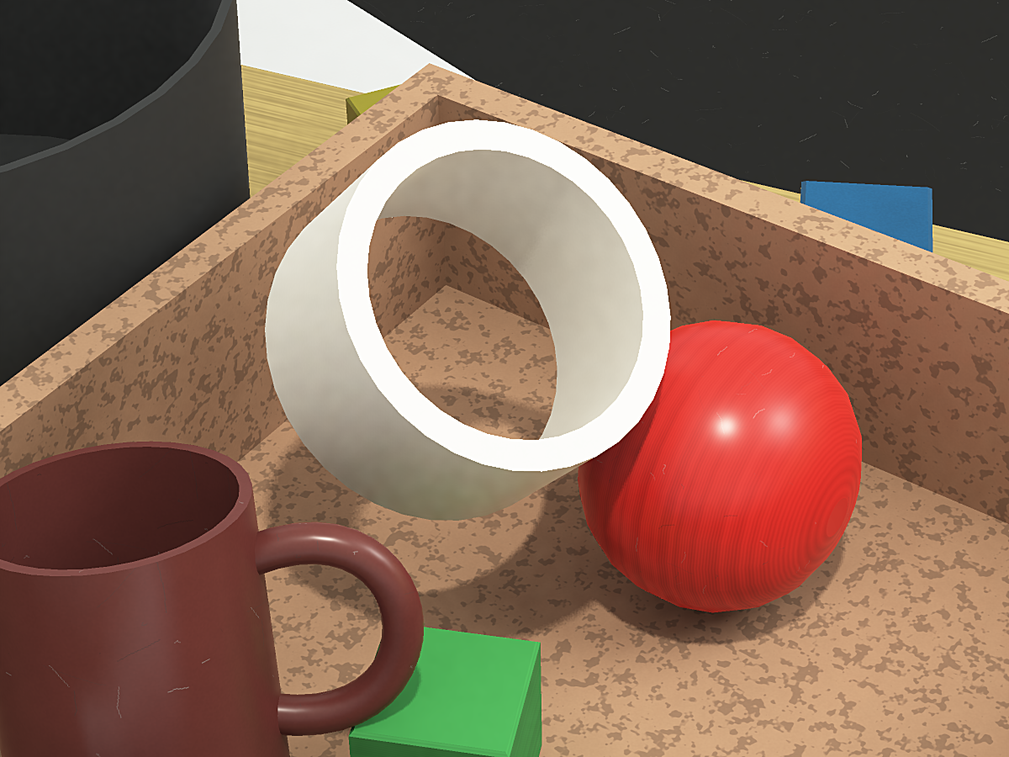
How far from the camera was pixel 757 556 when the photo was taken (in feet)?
2.188

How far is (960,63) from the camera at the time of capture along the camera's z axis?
8.634 ft

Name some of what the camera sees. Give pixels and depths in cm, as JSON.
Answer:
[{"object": "mug", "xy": [170, 613], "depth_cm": 58.3}]

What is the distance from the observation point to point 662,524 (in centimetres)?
66.5

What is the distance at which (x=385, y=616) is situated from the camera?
2.008 feet

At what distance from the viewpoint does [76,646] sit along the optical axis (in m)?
0.582

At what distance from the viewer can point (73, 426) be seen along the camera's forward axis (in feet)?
2.259

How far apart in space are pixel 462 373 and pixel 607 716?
0.148 m

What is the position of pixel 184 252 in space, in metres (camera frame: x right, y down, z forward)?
(-0.089, -0.035, 0.721)

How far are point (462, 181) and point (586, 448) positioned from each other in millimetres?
82

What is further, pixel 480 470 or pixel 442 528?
pixel 442 528

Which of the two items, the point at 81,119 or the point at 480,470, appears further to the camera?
the point at 81,119

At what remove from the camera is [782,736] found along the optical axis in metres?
0.674

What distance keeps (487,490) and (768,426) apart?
0.248ft

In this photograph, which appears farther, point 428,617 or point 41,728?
point 428,617

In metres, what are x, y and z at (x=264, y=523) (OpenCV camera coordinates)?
(-0.069, 0.041, 0.741)

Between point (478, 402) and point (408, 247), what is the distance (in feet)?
0.181

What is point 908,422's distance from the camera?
737 mm
